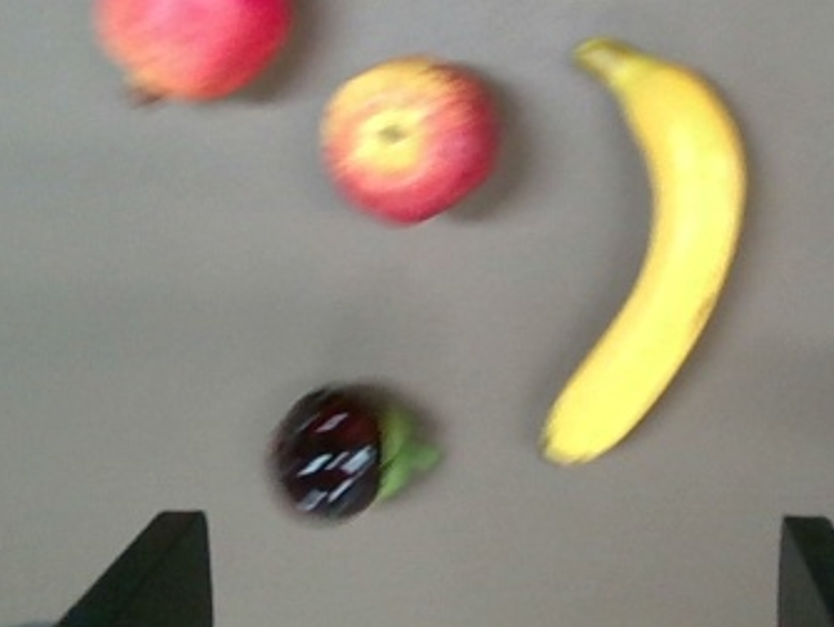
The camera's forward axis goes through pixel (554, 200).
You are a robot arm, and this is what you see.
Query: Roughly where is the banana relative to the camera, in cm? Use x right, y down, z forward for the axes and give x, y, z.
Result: 5.4, -3.0, 41.0
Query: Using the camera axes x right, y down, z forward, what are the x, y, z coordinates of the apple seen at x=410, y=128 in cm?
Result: -6.0, -3.0, 40.3
